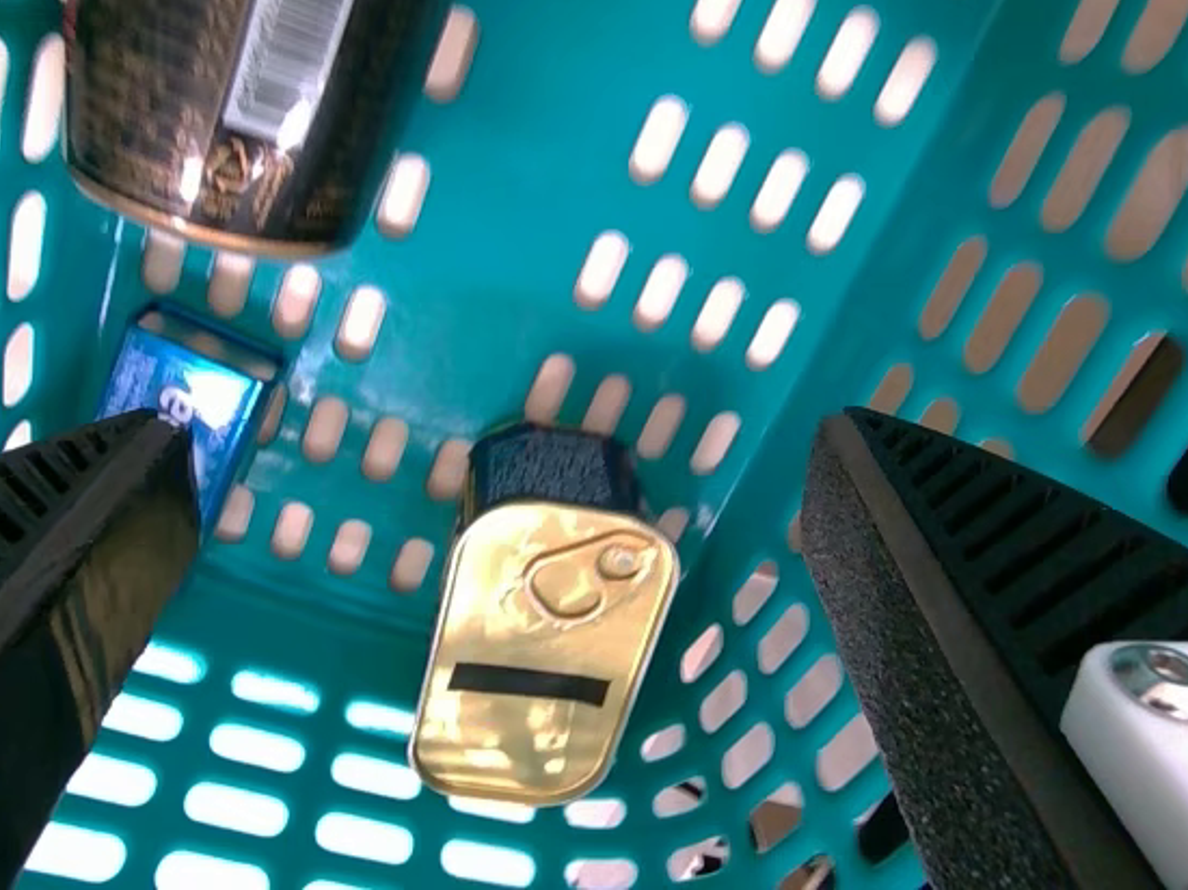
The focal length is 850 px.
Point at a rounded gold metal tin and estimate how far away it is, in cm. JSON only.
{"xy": [543, 655], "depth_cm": 21.8}
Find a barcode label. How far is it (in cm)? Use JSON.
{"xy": [294, 39], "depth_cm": 14.2}
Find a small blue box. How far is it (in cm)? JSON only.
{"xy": [195, 392], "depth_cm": 21.4}
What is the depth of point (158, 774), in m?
0.213
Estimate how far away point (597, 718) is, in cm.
22.9
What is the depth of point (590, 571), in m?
0.208
